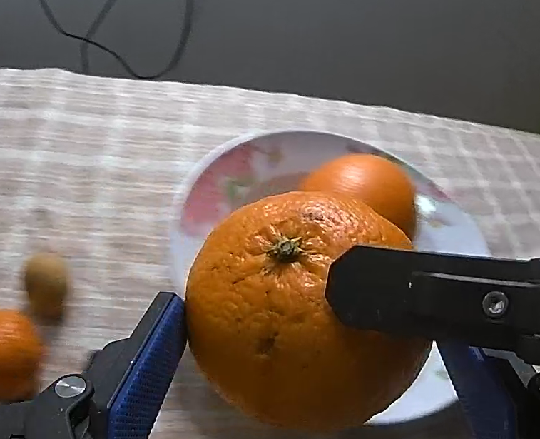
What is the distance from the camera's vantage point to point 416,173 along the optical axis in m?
0.270

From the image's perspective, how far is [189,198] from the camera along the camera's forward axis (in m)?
0.212

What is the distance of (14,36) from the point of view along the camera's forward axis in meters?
0.491

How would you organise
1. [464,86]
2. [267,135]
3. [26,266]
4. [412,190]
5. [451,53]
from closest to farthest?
[26,266]
[412,190]
[267,135]
[451,53]
[464,86]

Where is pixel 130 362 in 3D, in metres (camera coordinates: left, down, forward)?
(0.030, 0.030, 0.086)

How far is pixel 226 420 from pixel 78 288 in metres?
0.095

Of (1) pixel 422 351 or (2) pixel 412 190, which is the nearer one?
(1) pixel 422 351

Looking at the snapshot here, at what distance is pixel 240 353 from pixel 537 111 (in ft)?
3.104

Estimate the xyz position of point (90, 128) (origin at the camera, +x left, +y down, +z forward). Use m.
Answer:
(0.122, -0.058, 0.273)

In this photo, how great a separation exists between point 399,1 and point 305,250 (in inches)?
23.43

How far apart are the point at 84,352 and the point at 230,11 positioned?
0.505 meters

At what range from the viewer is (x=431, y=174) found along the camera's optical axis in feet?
1.079

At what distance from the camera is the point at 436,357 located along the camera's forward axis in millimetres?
200

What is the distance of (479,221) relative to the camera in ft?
1.006

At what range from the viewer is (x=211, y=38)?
58.5 centimetres

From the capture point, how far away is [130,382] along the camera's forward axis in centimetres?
8.0

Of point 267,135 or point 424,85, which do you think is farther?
point 424,85

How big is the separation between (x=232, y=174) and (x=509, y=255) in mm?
209

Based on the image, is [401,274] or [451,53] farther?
[451,53]

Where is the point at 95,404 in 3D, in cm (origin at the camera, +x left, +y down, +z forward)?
(3.3, 3.5, 7.3)

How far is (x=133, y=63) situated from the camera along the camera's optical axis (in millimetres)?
576

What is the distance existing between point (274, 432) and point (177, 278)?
79 millimetres

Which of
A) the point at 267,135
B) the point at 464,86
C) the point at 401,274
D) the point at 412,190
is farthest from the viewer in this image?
the point at 464,86
